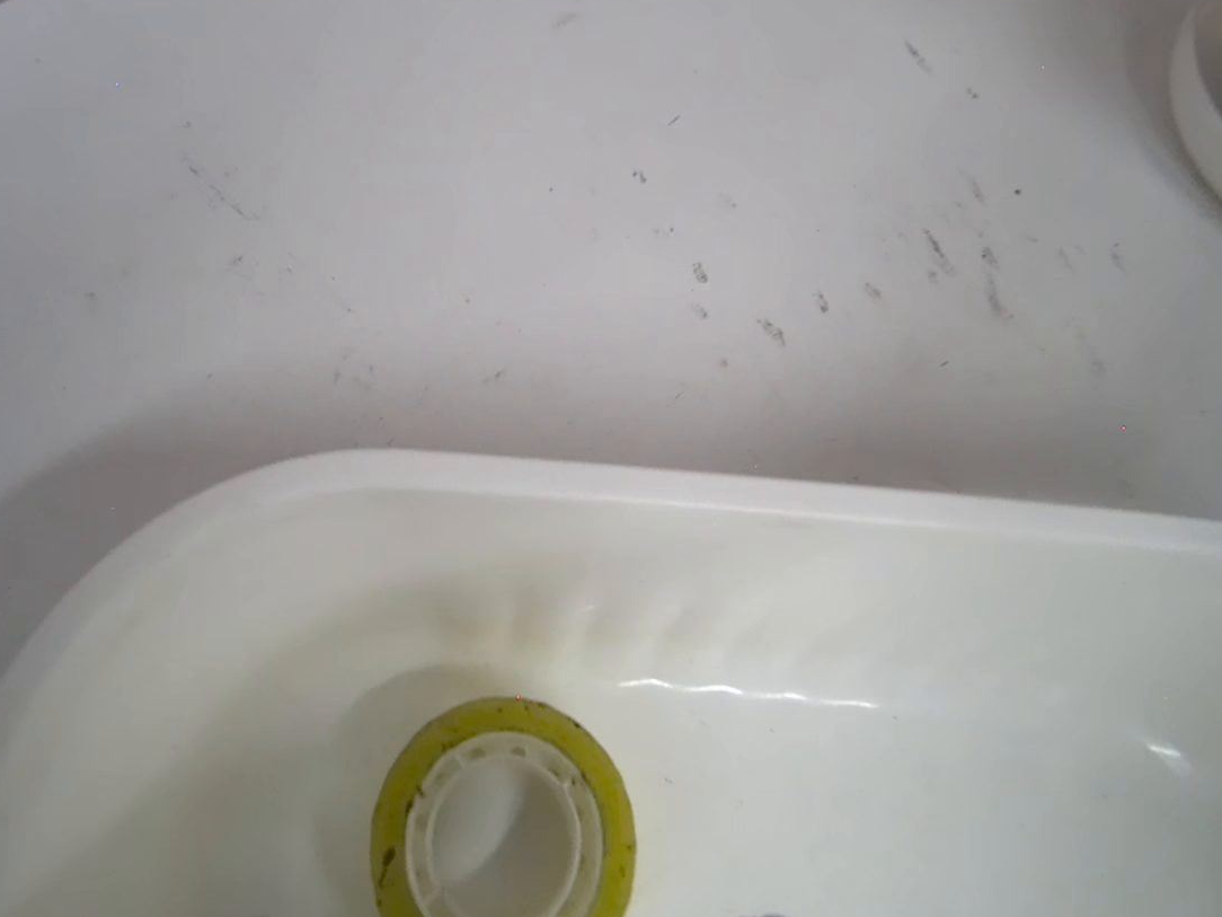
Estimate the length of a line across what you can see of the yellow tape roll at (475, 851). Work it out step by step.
Actual span ~ 4.8 cm
Edge pixels: (370, 851), (635, 851)
Span in the image = 635 - 370 = 265 px
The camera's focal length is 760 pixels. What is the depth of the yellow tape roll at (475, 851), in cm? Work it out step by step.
Depth = focal length * actual span / span in the image = 760 * 4.8 / 265 = 13.8 cm
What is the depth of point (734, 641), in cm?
16.1
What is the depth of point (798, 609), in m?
0.144
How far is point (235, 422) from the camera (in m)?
0.183
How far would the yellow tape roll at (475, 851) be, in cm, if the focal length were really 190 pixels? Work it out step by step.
Depth = focal length * actual span / span in the image = 190 * 4.8 / 265 = 3.4 cm
